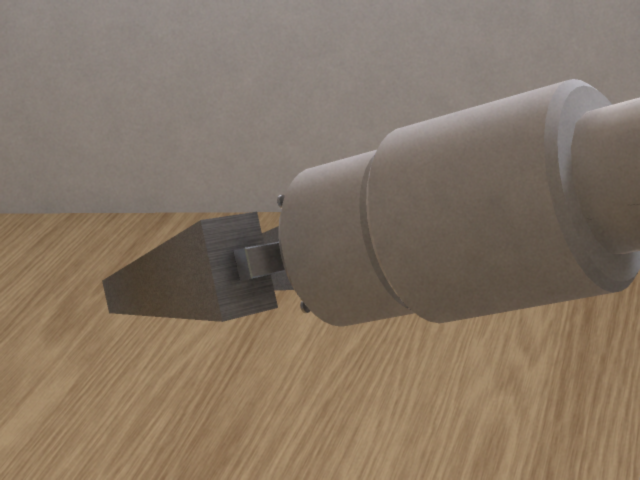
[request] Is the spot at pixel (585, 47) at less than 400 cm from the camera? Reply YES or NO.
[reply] YES
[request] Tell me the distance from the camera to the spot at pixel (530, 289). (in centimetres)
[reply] 43 cm
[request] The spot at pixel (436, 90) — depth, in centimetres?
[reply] 262 cm
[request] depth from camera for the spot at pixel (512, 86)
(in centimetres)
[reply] 262 cm
